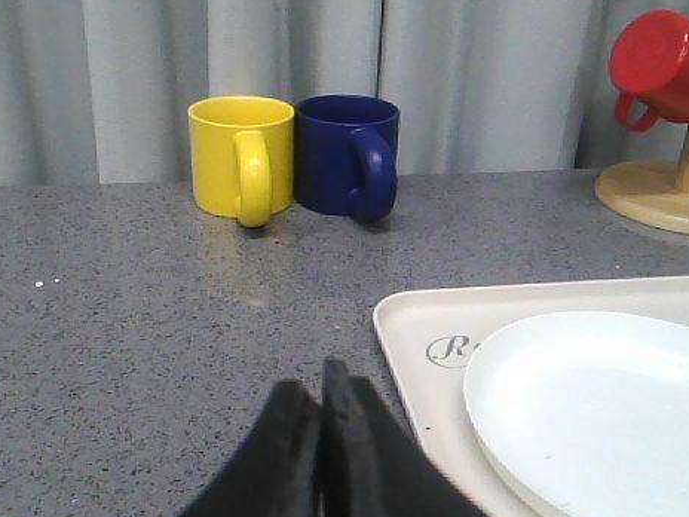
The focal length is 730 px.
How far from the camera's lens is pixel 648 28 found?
55.6 cm

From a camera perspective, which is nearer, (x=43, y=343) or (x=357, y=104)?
(x=43, y=343)

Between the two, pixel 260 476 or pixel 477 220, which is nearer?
pixel 260 476

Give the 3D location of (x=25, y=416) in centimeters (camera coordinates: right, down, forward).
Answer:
(-16.7, 8.3, 37.8)

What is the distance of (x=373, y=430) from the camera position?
0.098 meters

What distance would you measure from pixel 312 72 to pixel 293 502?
0.606 meters

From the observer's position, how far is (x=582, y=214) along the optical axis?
0.636 metres

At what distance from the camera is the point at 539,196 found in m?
0.672

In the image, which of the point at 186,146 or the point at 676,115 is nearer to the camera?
the point at 676,115

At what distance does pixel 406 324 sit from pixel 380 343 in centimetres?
2.9

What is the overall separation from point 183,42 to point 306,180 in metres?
0.168

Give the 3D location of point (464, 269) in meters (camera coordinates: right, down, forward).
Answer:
(0.088, 0.008, 0.539)

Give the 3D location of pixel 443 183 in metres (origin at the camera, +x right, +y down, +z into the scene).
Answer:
(0.094, -0.071, 0.695)

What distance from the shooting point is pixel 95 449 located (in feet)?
1.174

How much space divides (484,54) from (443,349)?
0.337 metres

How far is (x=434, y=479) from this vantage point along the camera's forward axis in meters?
0.085

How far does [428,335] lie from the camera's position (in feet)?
1.508

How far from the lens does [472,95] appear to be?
0.691 metres

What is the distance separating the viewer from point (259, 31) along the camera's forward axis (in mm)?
628

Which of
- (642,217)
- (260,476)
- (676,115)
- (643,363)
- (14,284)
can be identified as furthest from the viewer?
(642,217)

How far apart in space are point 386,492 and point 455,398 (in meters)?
0.332

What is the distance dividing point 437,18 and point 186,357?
0.383m

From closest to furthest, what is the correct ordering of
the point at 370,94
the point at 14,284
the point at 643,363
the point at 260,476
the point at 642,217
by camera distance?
the point at 260,476, the point at 643,363, the point at 14,284, the point at 642,217, the point at 370,94
